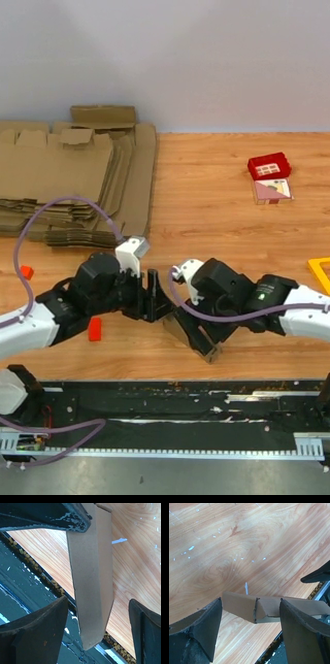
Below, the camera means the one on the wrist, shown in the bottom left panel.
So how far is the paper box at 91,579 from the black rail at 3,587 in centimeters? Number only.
20.9

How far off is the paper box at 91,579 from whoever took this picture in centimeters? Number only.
12.1

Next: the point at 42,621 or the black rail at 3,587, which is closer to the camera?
point at 42,621

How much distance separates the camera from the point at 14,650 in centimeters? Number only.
6.7

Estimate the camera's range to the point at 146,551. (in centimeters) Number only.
17.9

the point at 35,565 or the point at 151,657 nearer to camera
point at 151,657

